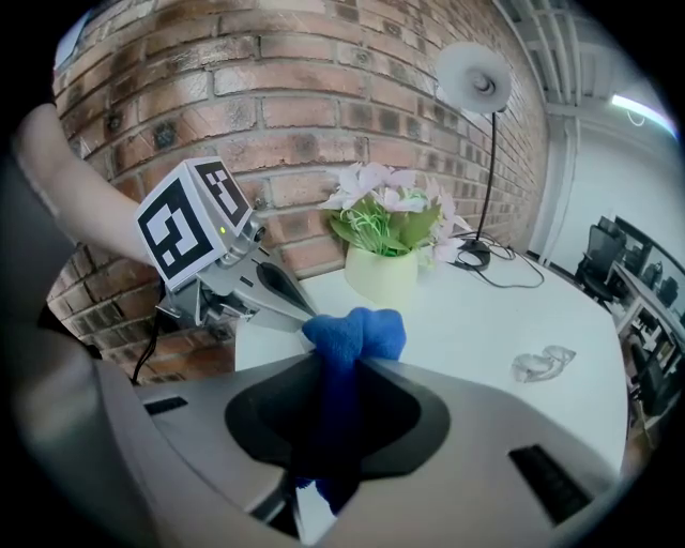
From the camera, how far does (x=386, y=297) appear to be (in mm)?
237

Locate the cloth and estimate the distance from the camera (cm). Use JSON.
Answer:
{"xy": [353, 336], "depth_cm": 10.3}

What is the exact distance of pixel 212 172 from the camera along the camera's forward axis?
0.291 feet

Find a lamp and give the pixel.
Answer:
(478,80)

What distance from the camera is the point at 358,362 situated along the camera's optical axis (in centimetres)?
9.6

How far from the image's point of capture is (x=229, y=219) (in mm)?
97

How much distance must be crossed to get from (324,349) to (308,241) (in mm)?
218

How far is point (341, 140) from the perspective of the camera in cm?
22.0

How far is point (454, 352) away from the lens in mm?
162

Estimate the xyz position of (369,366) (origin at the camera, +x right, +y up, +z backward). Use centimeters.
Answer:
(1.7, -5.5, -8.5)

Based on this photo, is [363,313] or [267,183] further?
[267,183]

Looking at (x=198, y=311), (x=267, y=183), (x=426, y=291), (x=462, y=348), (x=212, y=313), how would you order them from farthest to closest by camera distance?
(x=426, y=291), (x=267, y=183), (x=462, y=348), (x=212, y=313), (x=198, y=311)

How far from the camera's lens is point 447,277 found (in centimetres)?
29.6

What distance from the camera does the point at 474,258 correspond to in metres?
0.352

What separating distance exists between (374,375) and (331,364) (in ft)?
0.097

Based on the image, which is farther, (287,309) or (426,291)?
(426,291)

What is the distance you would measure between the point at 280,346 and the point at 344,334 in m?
0.125

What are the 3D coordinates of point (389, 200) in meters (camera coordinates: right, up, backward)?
(0.063, 0.094, -0.196)

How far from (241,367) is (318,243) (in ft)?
0.752
